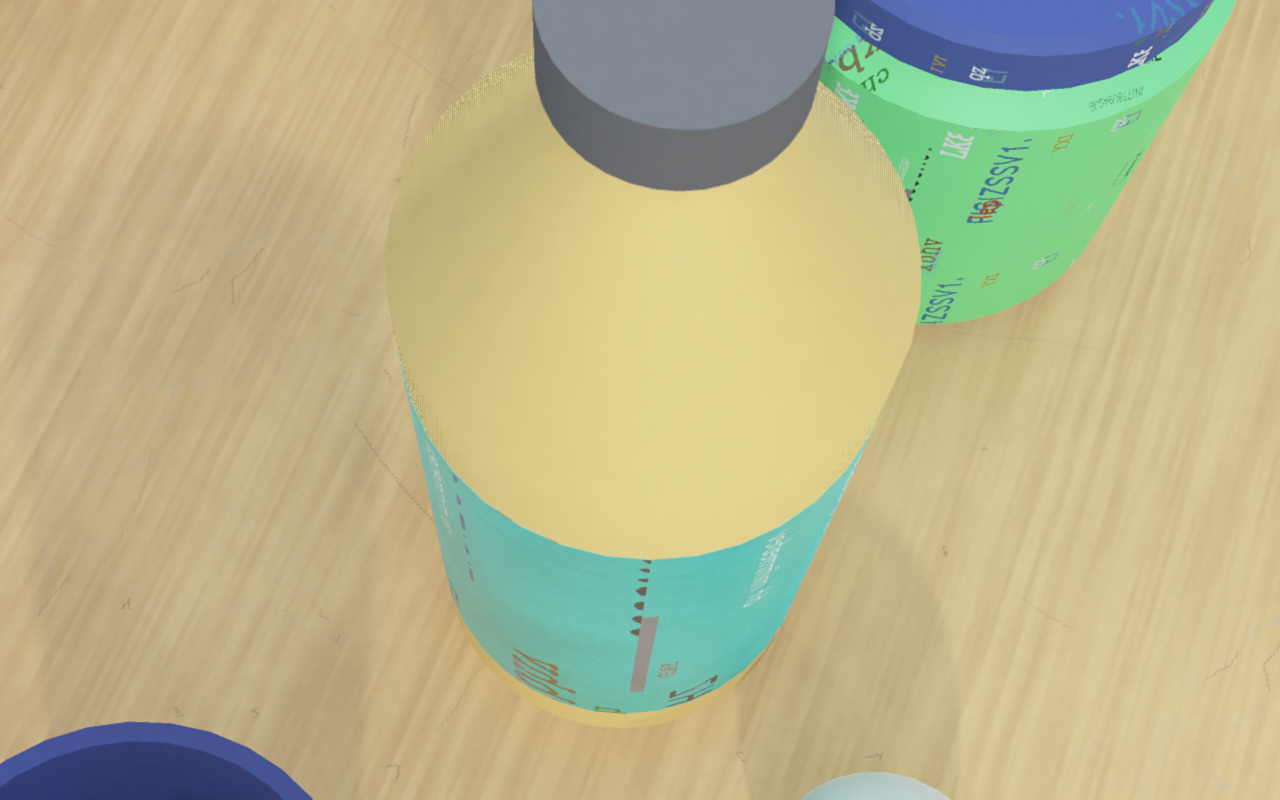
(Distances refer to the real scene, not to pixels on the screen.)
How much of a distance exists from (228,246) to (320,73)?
0.045 metres

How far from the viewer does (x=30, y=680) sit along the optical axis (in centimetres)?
36.1

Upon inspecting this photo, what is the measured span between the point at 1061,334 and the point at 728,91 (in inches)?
9.03

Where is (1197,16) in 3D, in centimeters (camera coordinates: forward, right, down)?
(30.7, 9.1, -6.3)

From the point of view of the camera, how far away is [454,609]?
369 millimetres

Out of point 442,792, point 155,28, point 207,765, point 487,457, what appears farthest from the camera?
point 155,28

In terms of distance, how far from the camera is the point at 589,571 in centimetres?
25.8

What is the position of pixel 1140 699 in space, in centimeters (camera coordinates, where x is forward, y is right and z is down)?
(36.9, 9.9, 5.9)

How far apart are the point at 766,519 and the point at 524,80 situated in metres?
0.067

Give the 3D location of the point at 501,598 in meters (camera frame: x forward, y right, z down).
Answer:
(0.297, -0.022, 0.031)

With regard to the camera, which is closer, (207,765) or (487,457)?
(487,457)

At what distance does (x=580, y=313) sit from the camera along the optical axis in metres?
0.212

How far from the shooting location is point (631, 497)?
0.750 feet

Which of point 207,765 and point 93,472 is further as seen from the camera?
point 93,472

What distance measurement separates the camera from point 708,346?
0.213m

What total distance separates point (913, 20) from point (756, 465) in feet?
0.330

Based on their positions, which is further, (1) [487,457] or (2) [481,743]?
(2) [481,743]

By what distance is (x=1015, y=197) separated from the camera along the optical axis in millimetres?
335

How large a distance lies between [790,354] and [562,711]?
0.509ft

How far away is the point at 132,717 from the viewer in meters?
0.360

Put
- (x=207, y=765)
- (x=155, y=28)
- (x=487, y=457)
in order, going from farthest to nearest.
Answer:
1. (x=155, y=28)
2. (x=207, y=765)
3. (x=487, y=457)

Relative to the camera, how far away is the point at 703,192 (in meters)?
0.197

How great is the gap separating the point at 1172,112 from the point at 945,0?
0.454 ft
